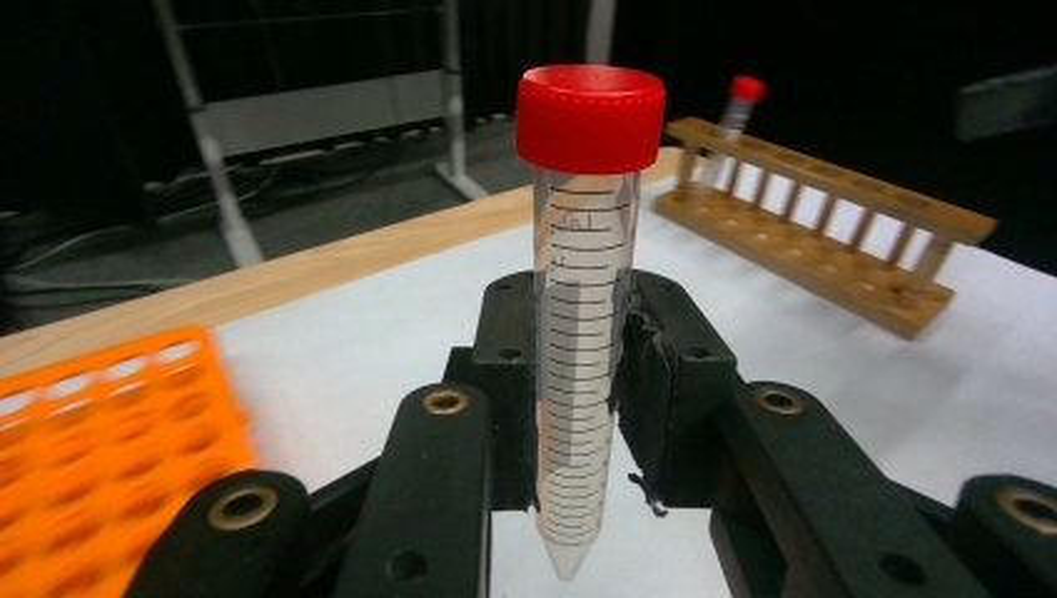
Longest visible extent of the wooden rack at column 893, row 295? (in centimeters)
21.3 cm.

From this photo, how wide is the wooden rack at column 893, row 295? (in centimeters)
9.1 cm.

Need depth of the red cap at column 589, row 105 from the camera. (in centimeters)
6.0 cm.

